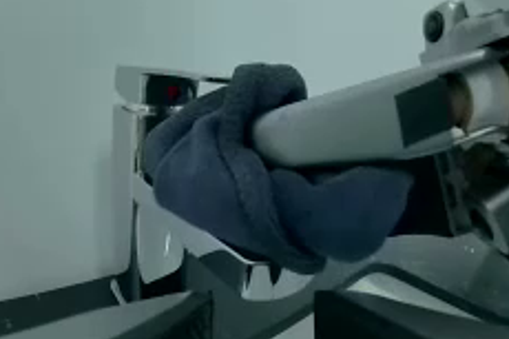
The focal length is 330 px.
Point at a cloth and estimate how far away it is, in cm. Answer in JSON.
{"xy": [255, 185], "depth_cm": 11.5}
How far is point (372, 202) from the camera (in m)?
0.111
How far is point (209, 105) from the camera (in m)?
0.134
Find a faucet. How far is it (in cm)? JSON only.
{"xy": [131, 160], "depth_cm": 19.2}
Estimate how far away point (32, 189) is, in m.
0.208
